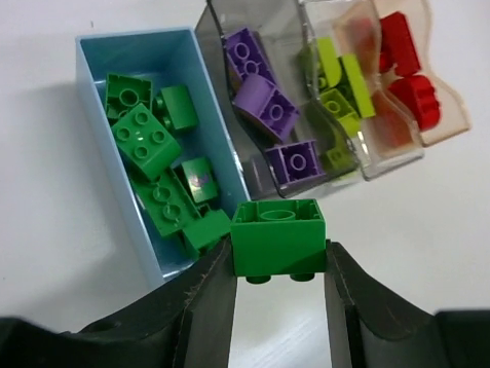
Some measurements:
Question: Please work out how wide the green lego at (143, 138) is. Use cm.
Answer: 3.1 centimetres.

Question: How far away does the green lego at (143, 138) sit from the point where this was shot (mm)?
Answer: 270 millimetres.

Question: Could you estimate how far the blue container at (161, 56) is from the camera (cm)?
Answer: 29.7 centimetres.

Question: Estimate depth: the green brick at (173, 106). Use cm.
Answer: 29.4 centimetres.

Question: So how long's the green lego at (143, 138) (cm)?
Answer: 4.5 centimetres.

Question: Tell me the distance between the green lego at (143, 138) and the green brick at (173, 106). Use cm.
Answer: 3.8 centimetres.

